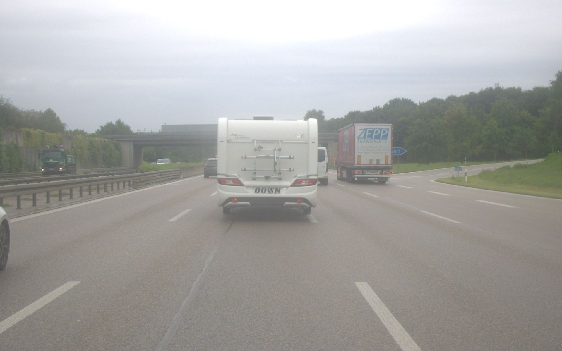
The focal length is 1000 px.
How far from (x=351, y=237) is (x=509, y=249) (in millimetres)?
3411

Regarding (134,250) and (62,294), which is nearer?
(62,294)

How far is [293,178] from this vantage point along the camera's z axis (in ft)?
75.9

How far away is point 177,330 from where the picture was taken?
8.92 m

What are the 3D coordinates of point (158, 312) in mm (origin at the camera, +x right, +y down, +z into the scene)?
(-1188, 1371, 9868)

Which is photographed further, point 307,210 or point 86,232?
point 307,210

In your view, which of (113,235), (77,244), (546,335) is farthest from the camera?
(113,235)

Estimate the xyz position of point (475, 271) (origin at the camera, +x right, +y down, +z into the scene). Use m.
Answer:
(2.70, 1.37, 13.83)

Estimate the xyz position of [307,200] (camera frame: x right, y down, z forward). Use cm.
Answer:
(64, 65, 2283)

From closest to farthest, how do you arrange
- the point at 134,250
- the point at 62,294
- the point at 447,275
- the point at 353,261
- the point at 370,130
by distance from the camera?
1. the point at 62,294
2. the point at 447,275
3. the point at 353,261
4. the point at 134,250
5. the point at 370,130

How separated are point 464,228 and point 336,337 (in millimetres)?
14449

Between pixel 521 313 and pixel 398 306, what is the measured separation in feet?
4.14

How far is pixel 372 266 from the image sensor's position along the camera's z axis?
14287mm

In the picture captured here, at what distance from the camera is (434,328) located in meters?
9.14

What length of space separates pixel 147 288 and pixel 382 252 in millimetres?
5897

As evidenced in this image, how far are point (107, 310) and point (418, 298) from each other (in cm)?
341

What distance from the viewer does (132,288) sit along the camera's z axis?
11626 millimetres

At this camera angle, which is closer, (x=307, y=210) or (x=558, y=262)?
(x=558, y=262)

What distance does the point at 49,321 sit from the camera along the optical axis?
9.16 meters

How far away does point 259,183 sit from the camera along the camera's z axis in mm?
23024

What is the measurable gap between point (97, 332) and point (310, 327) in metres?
1.92

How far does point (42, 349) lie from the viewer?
25.7ft

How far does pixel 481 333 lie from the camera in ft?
29.2
